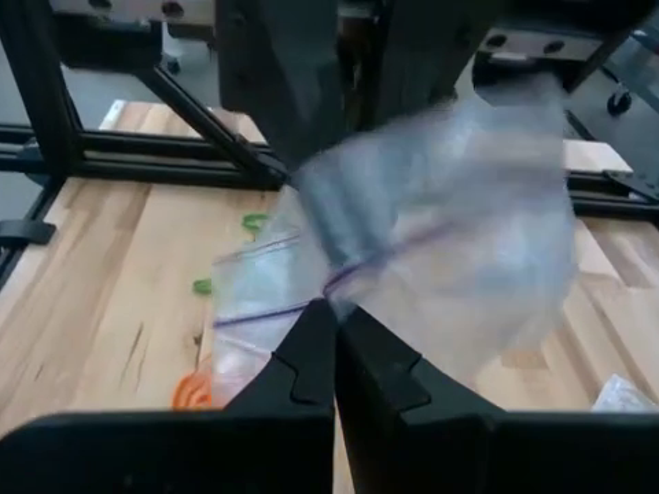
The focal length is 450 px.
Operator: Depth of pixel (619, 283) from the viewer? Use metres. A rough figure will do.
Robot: 0.50 metres.
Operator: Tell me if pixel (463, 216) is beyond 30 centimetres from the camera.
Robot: No.
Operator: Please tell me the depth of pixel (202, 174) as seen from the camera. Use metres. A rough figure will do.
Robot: 0.51 metres.
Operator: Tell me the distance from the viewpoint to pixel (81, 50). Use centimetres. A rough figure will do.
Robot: 14 centimetres.
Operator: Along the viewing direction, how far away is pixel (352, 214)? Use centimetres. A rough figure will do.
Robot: 10 centimetres.
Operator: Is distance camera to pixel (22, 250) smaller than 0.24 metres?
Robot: No.
